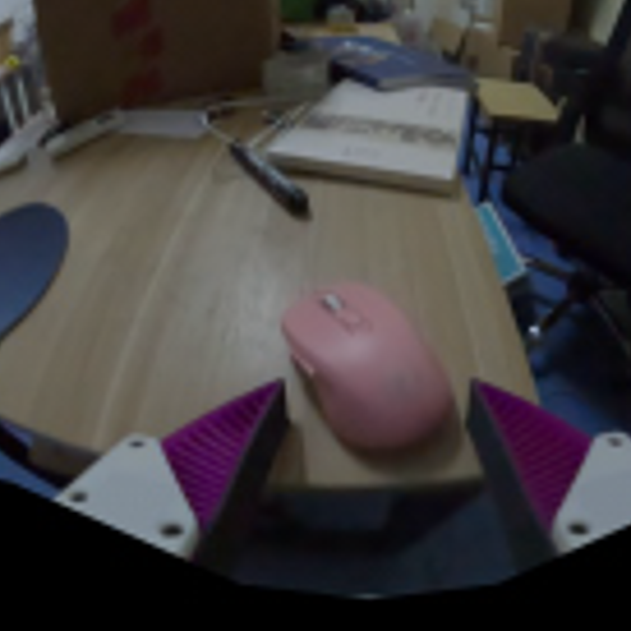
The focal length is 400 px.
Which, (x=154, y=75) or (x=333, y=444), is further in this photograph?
(x=154, y=75)

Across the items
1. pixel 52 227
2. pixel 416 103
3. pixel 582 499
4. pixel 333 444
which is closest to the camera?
pixel 582 499

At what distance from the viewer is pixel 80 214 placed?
1.168ft

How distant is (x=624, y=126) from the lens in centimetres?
78.9

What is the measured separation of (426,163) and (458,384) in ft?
0.695

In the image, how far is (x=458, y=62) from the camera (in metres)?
2.128

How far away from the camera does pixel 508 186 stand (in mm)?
769

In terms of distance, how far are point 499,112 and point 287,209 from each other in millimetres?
1098

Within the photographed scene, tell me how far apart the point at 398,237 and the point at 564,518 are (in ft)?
0.823

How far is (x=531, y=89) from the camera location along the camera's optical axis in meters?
1.216

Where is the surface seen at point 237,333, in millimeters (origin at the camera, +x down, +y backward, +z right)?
(13, -250, -49)

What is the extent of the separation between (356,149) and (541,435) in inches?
12.29

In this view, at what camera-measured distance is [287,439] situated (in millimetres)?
204

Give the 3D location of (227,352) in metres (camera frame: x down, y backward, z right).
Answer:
(0.024, -0.241, -0.053)

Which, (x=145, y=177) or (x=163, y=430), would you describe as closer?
(x=163, y=430)

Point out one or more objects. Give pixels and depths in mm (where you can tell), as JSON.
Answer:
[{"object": "white keyboard", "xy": [16, 149]}, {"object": "pink mouse", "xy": [370, 366], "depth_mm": 185}, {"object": "wooden table", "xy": [177, 274], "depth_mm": 288}]

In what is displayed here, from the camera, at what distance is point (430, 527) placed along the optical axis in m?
0.395

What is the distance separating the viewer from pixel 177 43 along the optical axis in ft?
1.550
